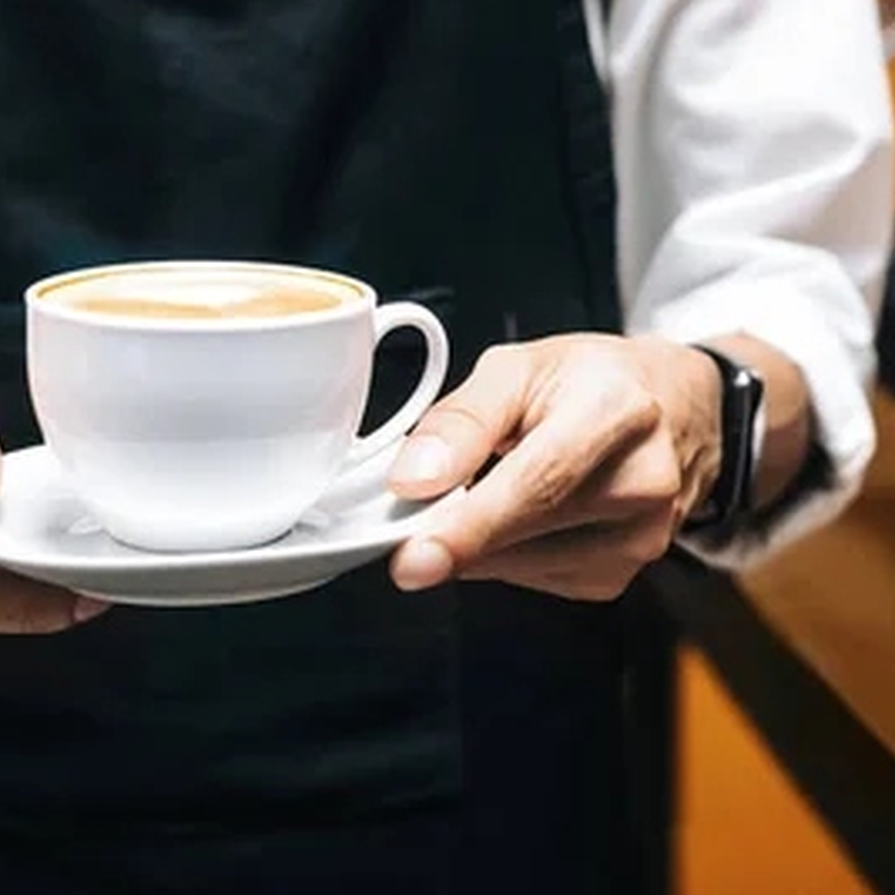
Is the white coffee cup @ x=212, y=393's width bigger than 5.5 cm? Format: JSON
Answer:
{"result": true}
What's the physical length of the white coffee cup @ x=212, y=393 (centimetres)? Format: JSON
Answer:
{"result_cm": 11.4}
